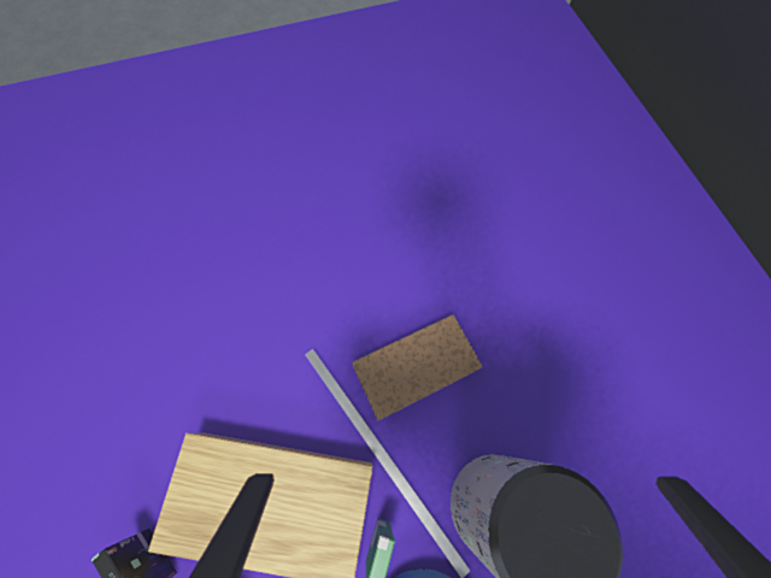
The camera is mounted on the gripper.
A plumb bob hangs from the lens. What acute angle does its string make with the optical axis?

roughly 20 deg

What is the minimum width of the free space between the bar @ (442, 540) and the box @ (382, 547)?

roughly 20 mm

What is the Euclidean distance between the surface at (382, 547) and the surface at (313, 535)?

roughly 51 mm

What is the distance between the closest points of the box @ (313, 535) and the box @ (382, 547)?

roughly 7 mm

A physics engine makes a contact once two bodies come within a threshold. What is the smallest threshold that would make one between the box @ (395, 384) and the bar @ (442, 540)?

roughly 9 mm

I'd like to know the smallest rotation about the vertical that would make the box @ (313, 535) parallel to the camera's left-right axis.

roughly 10 deg

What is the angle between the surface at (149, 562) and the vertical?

roughly 0 deg

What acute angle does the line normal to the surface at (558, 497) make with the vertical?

roughly 0 deg

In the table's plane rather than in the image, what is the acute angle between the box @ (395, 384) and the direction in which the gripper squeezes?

roughly 26 deg

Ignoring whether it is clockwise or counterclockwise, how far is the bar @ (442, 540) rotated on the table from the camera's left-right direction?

roughly 53 deg

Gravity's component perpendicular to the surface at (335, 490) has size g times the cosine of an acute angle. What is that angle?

roughly 0 deg

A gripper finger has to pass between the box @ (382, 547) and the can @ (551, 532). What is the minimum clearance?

roughly 48 mm

